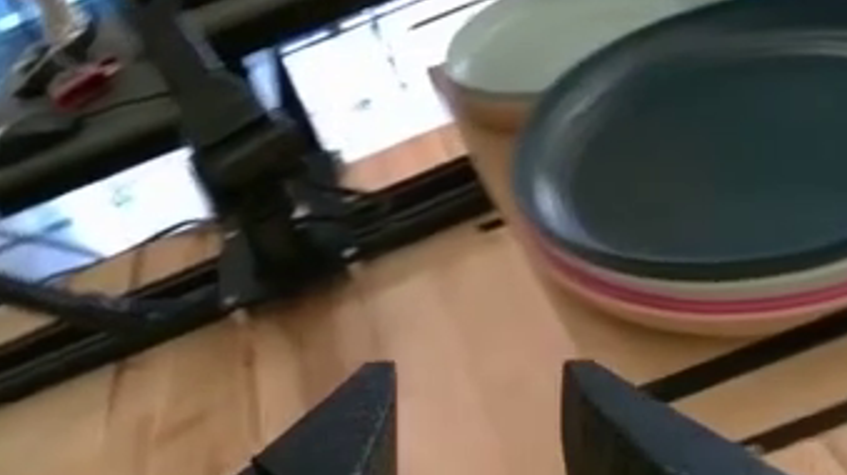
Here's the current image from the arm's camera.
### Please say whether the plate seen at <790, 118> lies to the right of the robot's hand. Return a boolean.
True

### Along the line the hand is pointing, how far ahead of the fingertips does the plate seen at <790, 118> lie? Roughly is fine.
Looks like 10 in.

